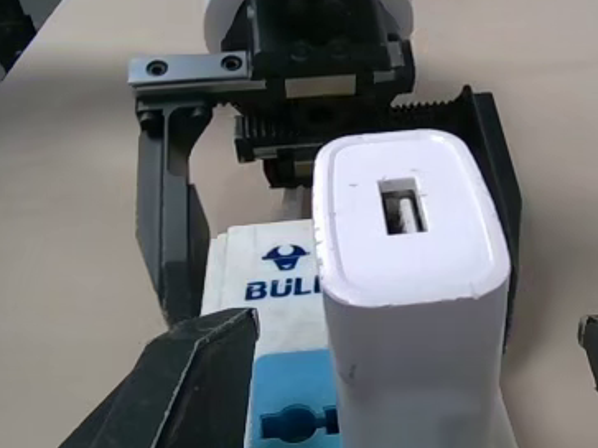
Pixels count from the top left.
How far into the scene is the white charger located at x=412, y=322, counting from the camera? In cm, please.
8.1 cm.
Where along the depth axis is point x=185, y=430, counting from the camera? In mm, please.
69 mm.
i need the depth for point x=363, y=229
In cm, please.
9.1 cm.
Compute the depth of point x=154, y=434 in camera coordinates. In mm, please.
65 mm.
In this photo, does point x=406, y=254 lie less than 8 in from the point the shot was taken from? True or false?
True.
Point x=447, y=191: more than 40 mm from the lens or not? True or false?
True.
